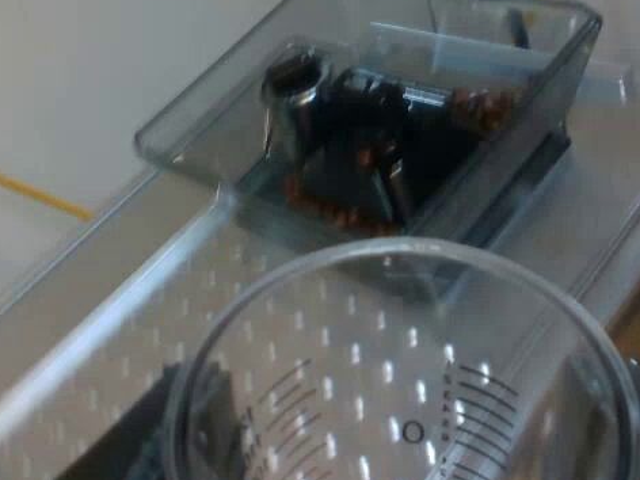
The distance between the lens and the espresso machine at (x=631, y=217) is 0.31m.
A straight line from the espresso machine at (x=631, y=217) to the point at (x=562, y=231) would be 0.03m long.
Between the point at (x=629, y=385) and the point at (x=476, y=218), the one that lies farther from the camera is the point at (x=476, y=218).
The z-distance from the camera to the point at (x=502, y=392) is 0.12m.
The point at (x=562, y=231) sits 0.32m from the camera.
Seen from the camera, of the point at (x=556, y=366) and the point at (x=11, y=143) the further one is the point at (x=11, y=143).
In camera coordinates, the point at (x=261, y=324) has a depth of 0.11m.
